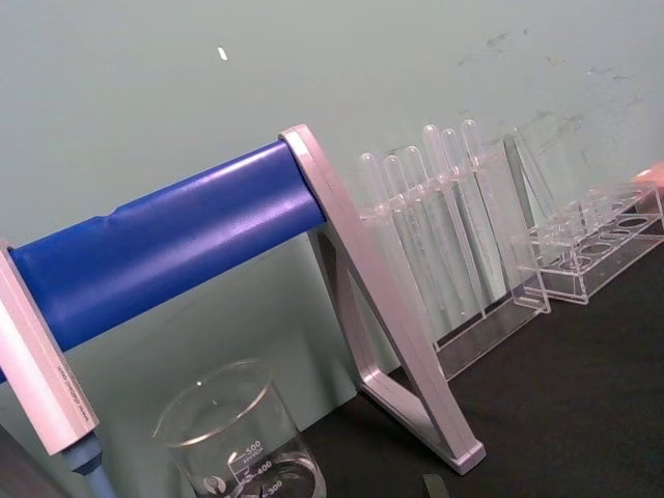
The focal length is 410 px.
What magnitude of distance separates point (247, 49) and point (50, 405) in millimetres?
362

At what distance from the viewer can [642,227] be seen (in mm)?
558

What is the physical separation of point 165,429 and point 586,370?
383 millimetres

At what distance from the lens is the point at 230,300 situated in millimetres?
424

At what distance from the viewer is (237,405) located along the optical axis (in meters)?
0.341

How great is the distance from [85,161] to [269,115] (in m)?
0.185

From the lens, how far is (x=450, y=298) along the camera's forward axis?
1.717 ft

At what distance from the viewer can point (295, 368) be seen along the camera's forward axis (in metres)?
0.468

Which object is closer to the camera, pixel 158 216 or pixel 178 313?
pixel 158 216

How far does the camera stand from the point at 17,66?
344 mm

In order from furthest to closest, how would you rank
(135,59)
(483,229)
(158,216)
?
(483,229) > (135,59) > (158,216)

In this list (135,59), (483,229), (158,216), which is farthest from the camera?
(483,229)

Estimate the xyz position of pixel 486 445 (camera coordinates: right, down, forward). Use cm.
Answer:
(13.1, 17.5, 35.0)

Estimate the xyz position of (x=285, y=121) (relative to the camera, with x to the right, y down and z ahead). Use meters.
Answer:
(-0.053, -0.134, 0.452)

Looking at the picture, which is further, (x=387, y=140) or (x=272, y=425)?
(x=387, y=140)

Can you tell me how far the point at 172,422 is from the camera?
34.1cm

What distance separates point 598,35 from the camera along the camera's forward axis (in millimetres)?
623

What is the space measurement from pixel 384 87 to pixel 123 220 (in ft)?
1.161

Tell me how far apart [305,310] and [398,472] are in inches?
7.35

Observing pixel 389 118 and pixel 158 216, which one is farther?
pixel 389 118

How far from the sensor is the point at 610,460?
305mm

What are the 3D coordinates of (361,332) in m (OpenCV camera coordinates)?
(0.029, 0.094, 0.427)

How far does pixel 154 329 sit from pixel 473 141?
437mm
